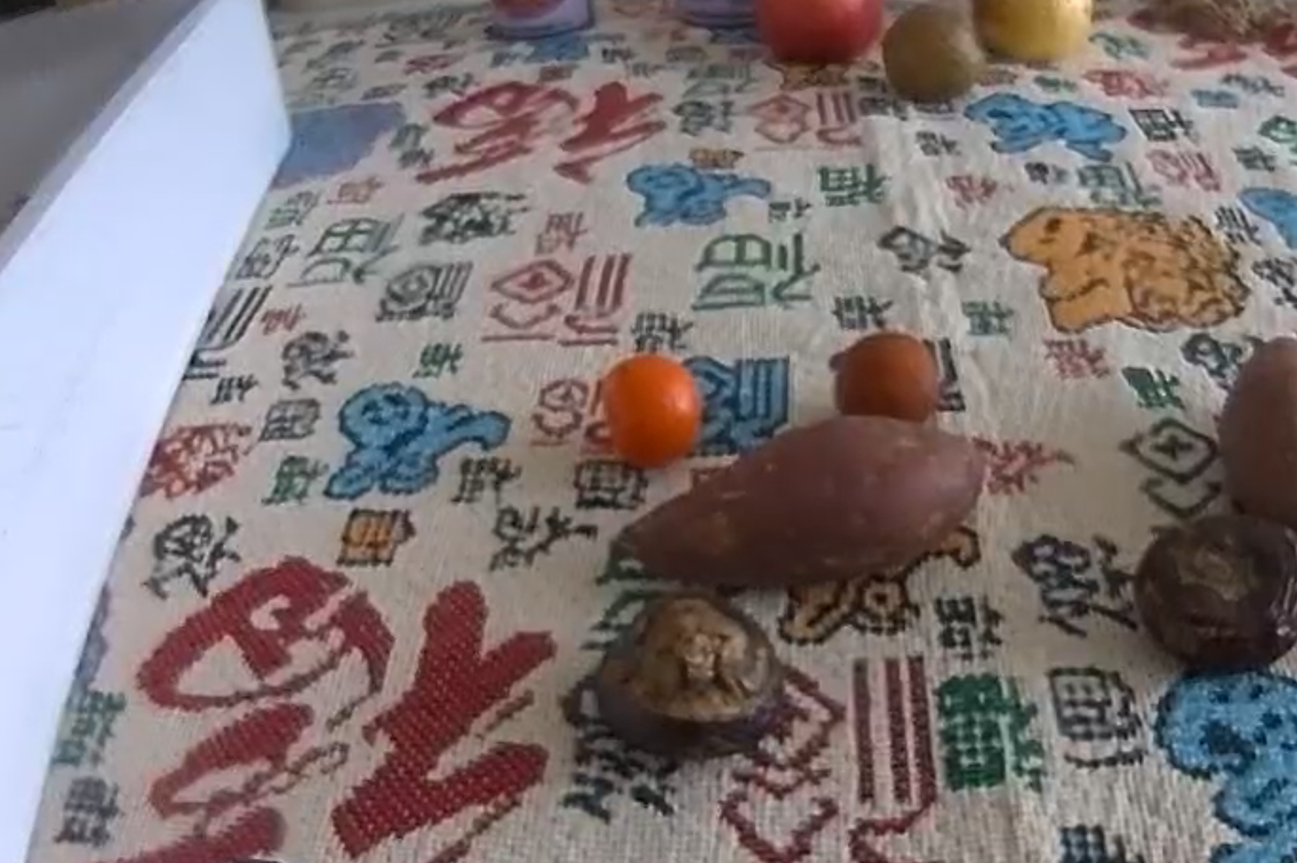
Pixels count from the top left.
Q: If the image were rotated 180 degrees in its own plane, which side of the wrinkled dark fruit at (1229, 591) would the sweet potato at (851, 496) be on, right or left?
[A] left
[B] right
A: B
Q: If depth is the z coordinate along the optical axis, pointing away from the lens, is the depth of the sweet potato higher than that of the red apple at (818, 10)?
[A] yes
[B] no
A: B
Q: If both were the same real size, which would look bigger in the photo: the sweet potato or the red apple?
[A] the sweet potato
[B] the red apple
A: A
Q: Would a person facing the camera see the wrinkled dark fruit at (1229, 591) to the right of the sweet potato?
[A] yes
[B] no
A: B
